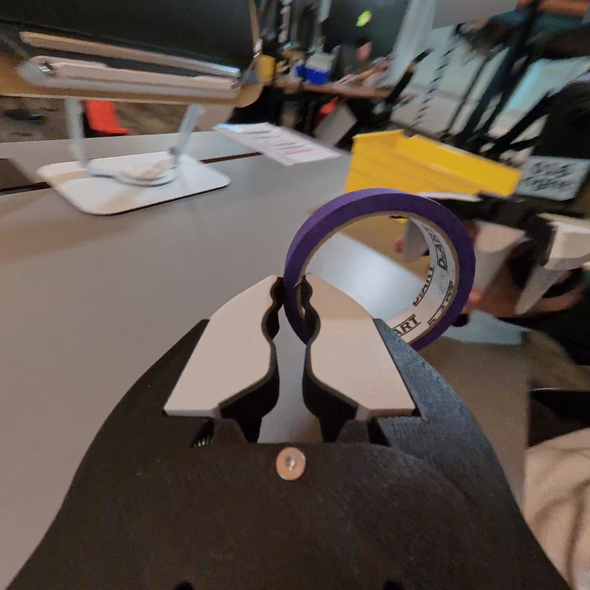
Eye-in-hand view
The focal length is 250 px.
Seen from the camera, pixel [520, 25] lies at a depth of 1.088 m.
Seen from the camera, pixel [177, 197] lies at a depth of 0.367 m.
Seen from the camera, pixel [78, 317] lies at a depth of 0.207 m.
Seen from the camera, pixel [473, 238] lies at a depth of 0.200 m.
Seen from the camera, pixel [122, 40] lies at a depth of 0.238 m.
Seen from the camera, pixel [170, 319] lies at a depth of 0.223 m.
